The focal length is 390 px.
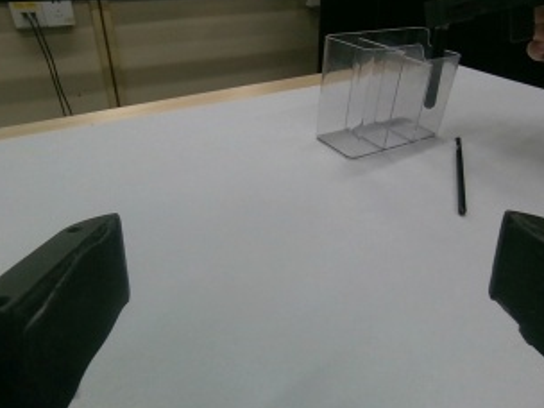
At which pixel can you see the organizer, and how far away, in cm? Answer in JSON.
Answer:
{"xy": [378, 86], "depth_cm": 33.3}

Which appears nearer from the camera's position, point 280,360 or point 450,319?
point 280,360

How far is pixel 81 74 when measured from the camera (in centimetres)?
134.6

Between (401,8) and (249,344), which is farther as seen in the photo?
(401,8)

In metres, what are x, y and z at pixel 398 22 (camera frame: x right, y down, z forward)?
(0.389, -0.560, 1.191)

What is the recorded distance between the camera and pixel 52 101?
4.355 ft

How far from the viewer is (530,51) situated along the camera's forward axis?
369 millimetres

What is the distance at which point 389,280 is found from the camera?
0.239 m

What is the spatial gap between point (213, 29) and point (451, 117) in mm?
1296

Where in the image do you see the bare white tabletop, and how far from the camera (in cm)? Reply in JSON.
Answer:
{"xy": [231, 183], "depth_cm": 32.6}

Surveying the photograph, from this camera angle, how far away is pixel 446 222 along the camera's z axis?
0.291 metres

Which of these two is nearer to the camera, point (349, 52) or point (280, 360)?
point (280, 360)

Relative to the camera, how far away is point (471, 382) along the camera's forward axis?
185mm

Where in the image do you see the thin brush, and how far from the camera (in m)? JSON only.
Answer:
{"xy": [460, 176], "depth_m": 0.340}

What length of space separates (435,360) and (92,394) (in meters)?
0.164

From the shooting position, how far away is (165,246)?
258mm

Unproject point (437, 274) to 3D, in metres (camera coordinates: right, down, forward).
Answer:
(0.104, 0.045, 0.245)

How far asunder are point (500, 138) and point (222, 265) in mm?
347

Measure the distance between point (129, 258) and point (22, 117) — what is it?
1.334 meters

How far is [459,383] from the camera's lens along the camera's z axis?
7.26 inches
